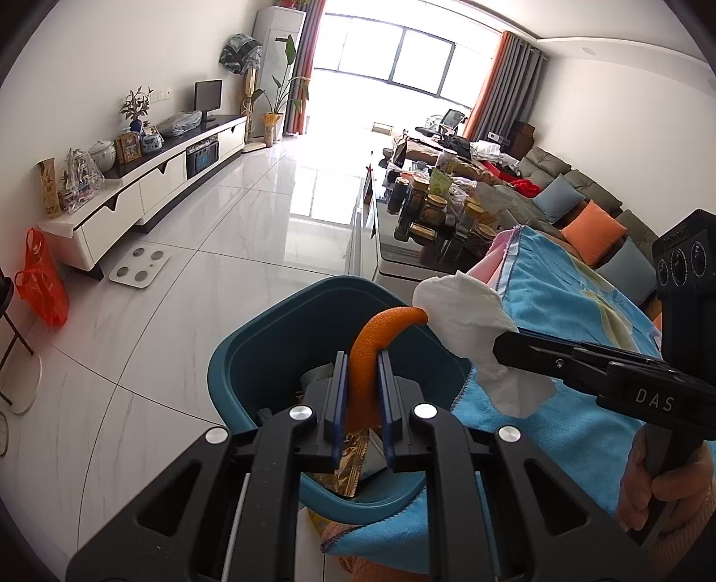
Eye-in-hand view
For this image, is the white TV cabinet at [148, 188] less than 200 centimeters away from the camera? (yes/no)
Yes
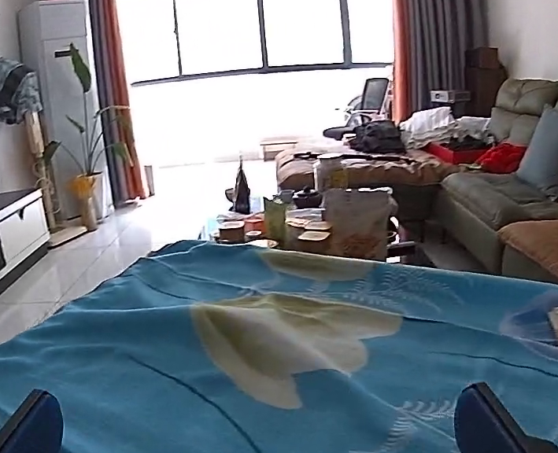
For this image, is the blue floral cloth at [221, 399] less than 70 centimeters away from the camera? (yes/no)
Yes
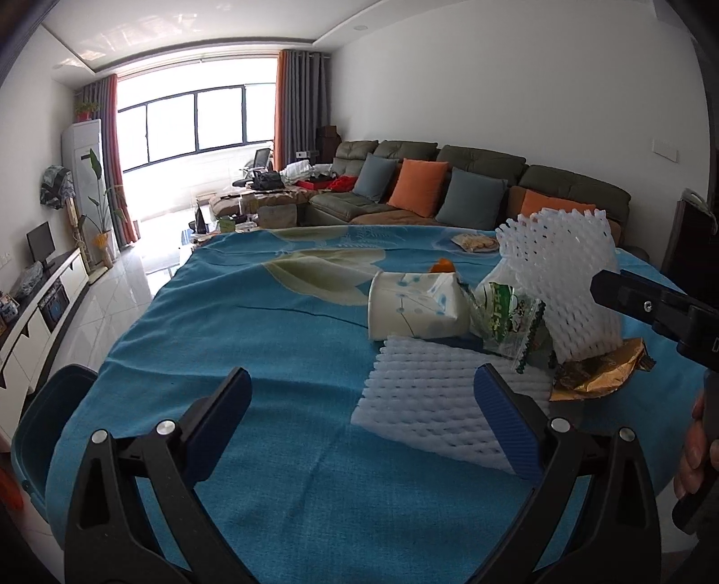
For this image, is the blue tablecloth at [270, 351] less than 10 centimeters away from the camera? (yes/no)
No
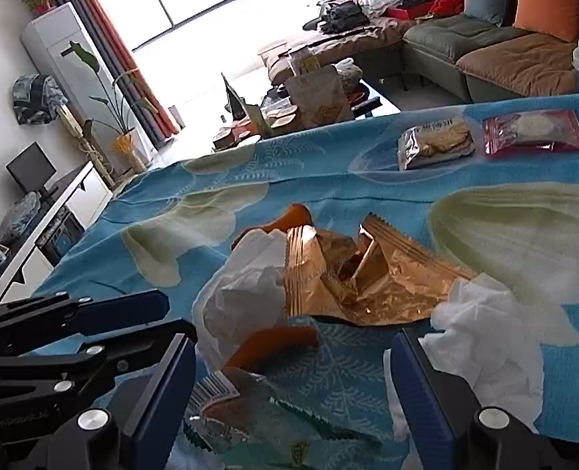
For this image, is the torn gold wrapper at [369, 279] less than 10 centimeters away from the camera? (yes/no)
No
